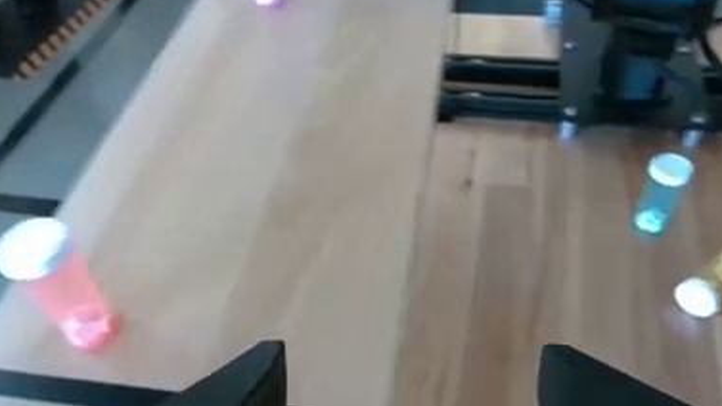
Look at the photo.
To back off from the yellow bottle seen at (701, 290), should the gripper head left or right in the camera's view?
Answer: Left.
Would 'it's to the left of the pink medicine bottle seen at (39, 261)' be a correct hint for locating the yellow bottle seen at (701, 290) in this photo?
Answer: No.
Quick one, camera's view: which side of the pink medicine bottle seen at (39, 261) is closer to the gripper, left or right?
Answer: Right.
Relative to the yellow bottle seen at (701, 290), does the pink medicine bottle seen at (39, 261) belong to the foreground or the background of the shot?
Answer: The foreground.
